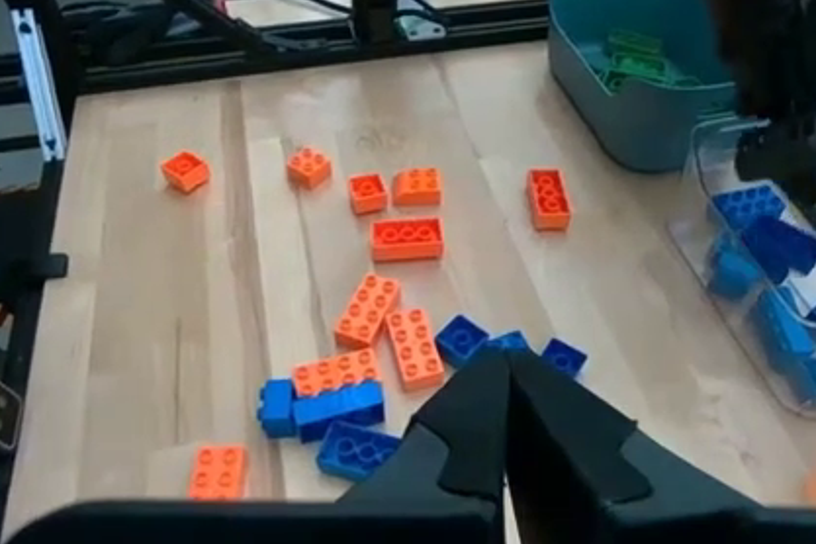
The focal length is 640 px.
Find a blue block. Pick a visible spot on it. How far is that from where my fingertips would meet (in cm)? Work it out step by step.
Where the fingertips would meet: pixel (510, 365), depth ~ 10.9 cm
Blue block: pixel (359, 449), depth ~ 44.4 cm
Ahead = object depth - fingertip depth = 44.4 - 10.9 = 33.5 cm
Right of the fingertips ~ -7.3 cm
Down from the fingertips ~ 11.6 cm
Straight-line distance = sqrt(ahead**2 + right**2 + down**2) = sqrt(33.5**2 + (-7.3)**2 + 11.6**2) = 36.2 cm
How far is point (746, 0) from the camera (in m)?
0.409
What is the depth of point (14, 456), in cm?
45.1
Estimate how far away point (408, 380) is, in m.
0.482
